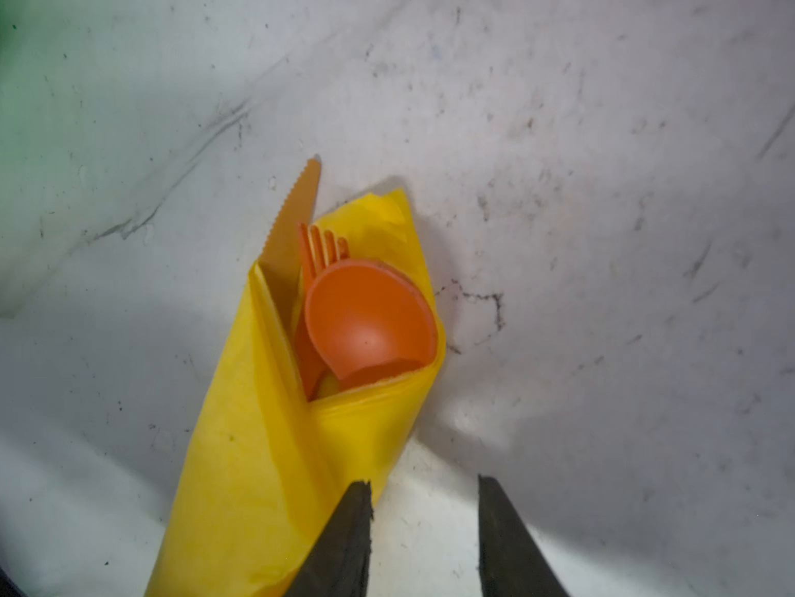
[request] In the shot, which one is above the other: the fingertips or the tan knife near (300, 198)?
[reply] the tan knife near (300, 198)
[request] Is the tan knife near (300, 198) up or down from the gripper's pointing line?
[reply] up
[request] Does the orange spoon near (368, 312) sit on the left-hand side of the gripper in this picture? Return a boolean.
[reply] true
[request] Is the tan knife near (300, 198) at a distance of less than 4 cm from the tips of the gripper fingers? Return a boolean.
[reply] false
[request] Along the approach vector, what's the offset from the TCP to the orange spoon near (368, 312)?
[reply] 0.028 m
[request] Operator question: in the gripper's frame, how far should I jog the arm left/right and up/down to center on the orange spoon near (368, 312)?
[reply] left by 0.013 m, up by 0.039 m
